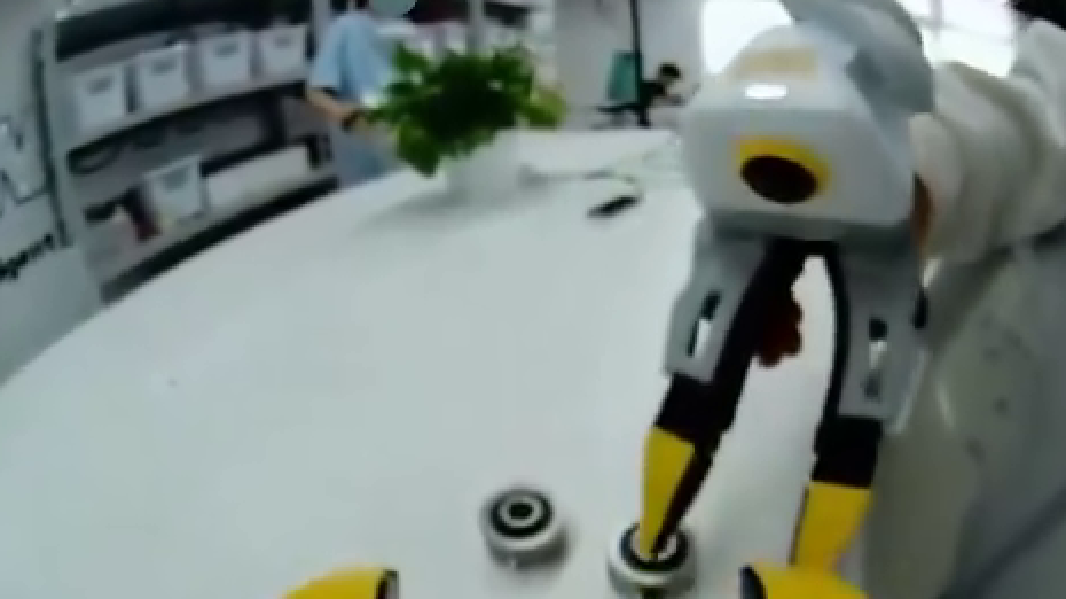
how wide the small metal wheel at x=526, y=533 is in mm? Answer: Around 39mm, I'd say.
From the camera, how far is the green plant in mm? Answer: Close to 753mm.
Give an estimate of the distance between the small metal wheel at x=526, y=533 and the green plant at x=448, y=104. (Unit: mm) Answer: The distance is about 758mm.
